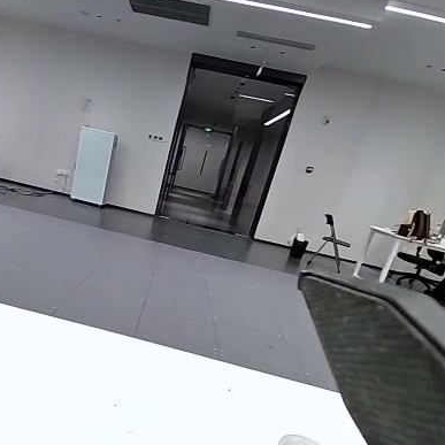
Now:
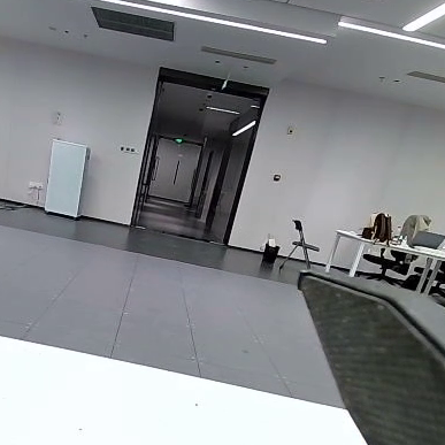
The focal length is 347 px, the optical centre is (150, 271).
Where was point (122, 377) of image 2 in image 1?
[152, 361]
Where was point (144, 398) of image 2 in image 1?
[174, 383]
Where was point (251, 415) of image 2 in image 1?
[283, 407]
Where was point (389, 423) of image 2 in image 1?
on the gripper
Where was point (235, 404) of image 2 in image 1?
[266, 395]
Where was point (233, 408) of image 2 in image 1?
[265, 399]
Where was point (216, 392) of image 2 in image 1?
[247, 382]
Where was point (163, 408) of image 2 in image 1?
[194, 394]
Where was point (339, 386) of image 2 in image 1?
on the gripper
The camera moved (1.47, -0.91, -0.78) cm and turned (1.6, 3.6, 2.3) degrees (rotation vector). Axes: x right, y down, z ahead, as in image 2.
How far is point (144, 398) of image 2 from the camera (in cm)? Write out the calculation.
In image 1: (174, 383)
Lens distortion: small
Corrected for the turn = (174, 383) rotated by (-1.6, -3.6, -2.3) degrees = (157, 393)
Disparity in x = 157 − 144 = 13 px
Pixels from centre = 157 − 150 = 7 px
Depth = (focal length × move right − pixels from centre × move ahead) / disparity = (347 × 1.47 − 7 × (-0.78)) / 13 = (510.09 − (-5.46)) / 13 = 515.55 / 13 = 39.7 cm
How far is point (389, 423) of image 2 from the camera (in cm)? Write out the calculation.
In image 1: it moves with the camera, so can't triangulate
Depth by eye ≈ 6.6 cm
